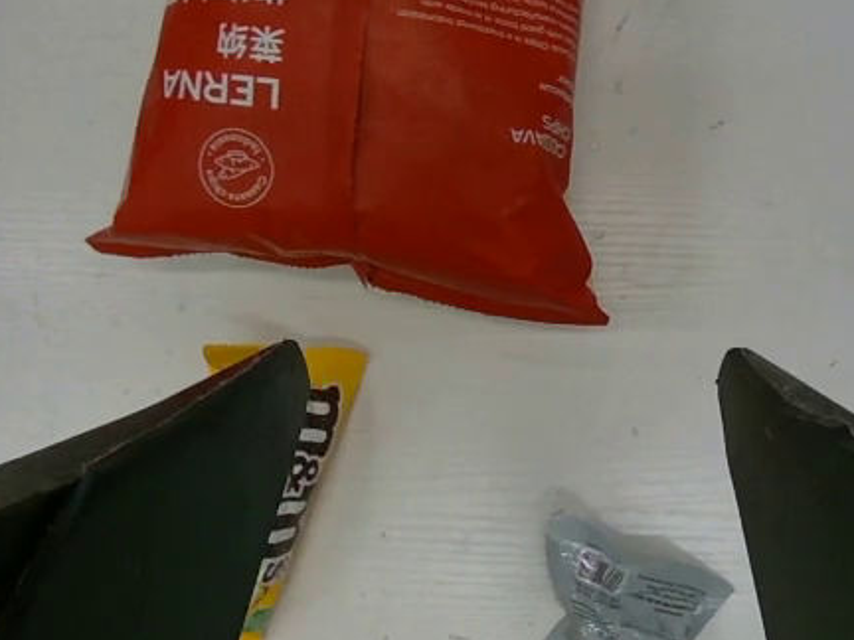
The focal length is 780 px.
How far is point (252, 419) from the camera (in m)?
0.12
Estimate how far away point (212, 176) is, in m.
0.25
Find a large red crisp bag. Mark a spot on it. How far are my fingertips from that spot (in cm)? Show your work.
Where the fingertips would meet: at (511, 366), depth ≈ 14.9 cm
Large red crisp bag: at (360, 91), depth ≈ 24.5 cm
Forward = object depth - fingertip depth = 24.5 - 14.9 = 9.6 cm
Right of the fingertips ≈ -5.2 cm
Down from the fingertips ≈ -7.6 cm
Total distance = √(forward² + right² + down²) = √(9.6² + (-5.2)² + (-7.6)²) = 13.3 cm
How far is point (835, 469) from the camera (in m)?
0.09
